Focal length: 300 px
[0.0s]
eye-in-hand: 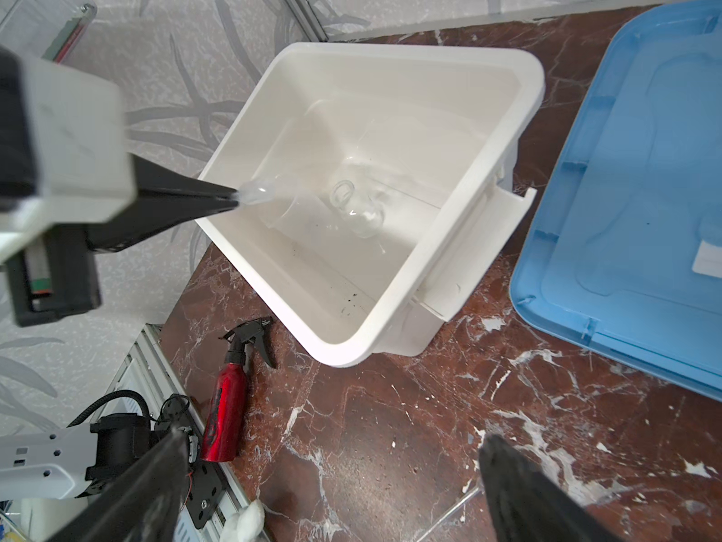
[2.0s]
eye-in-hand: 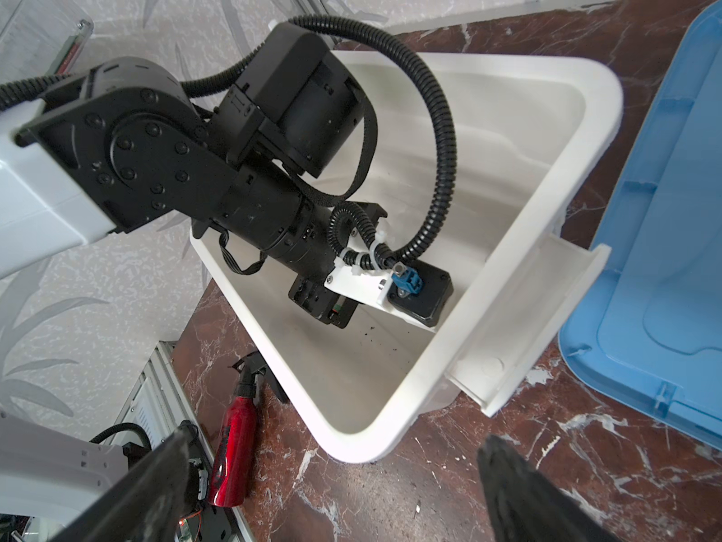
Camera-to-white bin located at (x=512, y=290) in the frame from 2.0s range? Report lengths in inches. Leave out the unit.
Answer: 6.5
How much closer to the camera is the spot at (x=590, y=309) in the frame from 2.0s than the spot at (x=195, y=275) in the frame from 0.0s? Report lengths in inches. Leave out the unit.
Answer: 13.3
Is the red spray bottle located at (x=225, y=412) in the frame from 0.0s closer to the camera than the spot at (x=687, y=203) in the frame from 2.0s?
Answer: no
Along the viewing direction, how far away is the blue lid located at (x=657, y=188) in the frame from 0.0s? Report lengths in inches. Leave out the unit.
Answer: 11.9
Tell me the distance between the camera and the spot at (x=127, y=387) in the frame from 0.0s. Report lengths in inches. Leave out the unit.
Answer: 23.4
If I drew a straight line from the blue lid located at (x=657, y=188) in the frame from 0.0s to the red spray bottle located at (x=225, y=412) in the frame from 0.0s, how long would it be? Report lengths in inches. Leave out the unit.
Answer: 20.6
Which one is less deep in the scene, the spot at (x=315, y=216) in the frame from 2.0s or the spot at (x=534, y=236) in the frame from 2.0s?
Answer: spot at (x=534, y=236) in the frame from 2.0s
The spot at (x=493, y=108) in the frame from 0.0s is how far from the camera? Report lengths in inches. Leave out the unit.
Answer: 9.8
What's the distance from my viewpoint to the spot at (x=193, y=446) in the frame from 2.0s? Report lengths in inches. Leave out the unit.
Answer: 17.9
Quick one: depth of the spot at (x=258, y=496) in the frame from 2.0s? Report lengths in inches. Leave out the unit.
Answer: 15.1
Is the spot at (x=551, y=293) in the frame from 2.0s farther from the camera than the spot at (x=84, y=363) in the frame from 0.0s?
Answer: no
